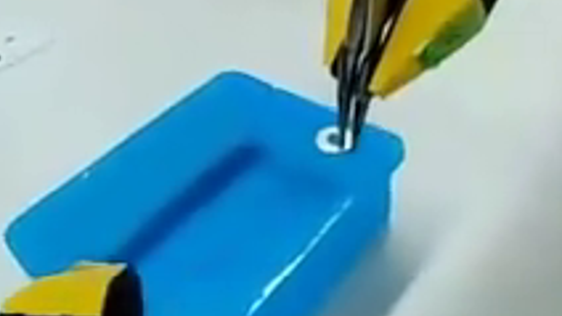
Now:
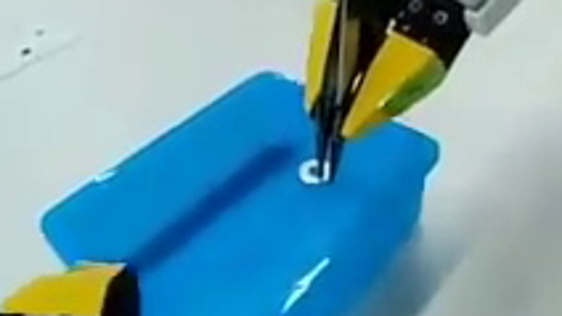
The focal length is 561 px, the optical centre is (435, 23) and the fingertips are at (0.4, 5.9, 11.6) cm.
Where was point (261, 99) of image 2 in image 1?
[226, 98]
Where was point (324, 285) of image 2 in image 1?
[292, 289]
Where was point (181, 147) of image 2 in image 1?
[149, 148]
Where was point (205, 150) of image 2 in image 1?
[173, 150]
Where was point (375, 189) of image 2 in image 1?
[347, 186]
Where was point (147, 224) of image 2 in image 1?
[116, 228]
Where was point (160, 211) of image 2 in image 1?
[130, 214]
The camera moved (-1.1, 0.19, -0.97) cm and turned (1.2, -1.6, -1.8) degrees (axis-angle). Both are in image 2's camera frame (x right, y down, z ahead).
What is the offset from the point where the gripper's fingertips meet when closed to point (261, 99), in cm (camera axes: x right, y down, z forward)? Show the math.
Match in image 1: (226, 98)
Lens distortion: too large to triangulate
Depth by eye ≈ 31.5 cm
Right of the camera ≈ -10.2 cm
Down from the camera ≈ 4.4 cm
From the fingertips = (right, down, depth) - fingertips = (-10.2, 4.4, 31.5) - (0.4, 5.9, 11.6) = (-10.6, -1.5, 19.9) cm
Between the fingers? no
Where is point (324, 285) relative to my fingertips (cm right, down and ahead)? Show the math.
Match in image 1: (292, 289)
Lens distortion: too large to triangulate
Depth by eye ≈ 20.9 cm
Right of the camera ≈ -4.5 cm
Down from the camera ≈ 10.7 cm
From the fingertips = (right, down, depth) - fingertips = (-4.5, 10.7, 20.9) - (0.4, 5.9, 11.6) = (-4.9, 4.8, 9.3) cm
Between the fingers? no
